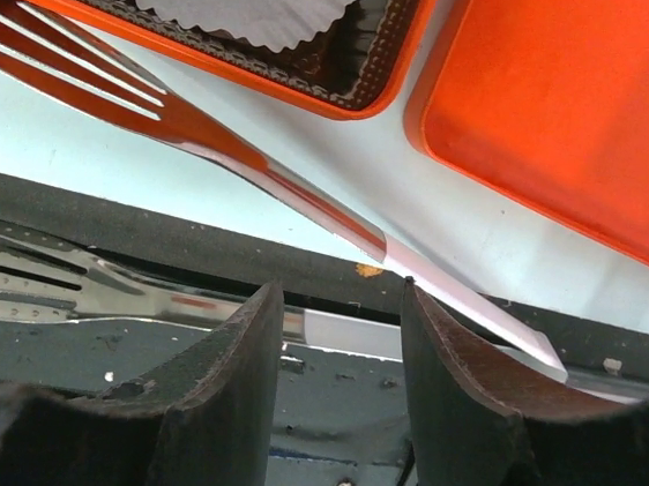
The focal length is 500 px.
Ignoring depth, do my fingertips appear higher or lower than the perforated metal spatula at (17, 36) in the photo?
lower
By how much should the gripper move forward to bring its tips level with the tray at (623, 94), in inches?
4.2
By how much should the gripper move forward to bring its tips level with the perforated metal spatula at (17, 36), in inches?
1.8
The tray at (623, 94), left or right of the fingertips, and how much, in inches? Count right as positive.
4.9
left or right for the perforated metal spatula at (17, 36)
left
